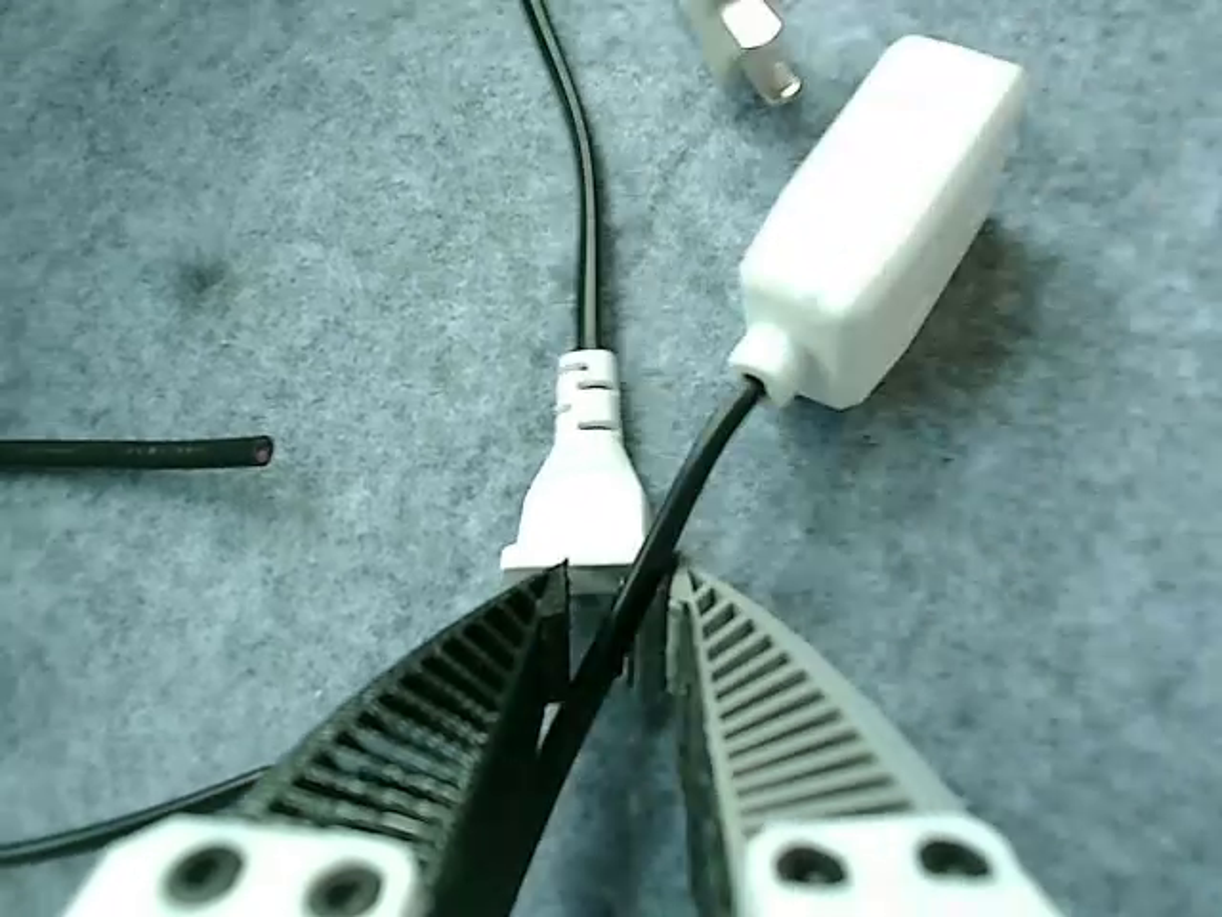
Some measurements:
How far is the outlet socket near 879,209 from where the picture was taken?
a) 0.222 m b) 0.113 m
b
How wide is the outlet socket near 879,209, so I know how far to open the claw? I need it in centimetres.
2.8 cm
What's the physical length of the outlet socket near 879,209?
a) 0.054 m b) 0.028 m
a
